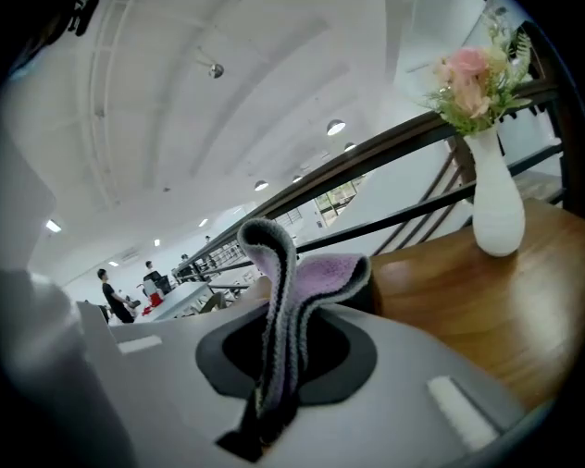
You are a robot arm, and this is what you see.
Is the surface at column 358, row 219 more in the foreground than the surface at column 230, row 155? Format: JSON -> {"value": true}
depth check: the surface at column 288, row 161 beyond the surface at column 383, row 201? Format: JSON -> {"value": true}
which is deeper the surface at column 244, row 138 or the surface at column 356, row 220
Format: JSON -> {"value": "surface at column 244, row 138"}
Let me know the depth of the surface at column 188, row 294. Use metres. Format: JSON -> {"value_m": 1.0}
